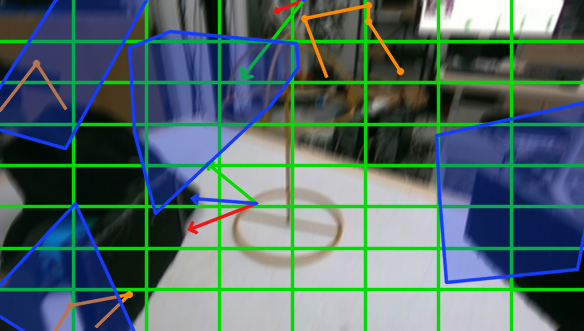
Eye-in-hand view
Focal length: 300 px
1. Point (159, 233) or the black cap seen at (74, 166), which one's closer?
point (159, 233)
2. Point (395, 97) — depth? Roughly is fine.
roughly 247 cm
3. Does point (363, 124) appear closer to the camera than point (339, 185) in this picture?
no
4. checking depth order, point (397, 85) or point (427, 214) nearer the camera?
point (427, 214)
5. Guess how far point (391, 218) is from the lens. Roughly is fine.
roughly 44 cm
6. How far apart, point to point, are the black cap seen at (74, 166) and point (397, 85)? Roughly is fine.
roughly 274 cm
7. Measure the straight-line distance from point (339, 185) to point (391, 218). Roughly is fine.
roughly 11 cm
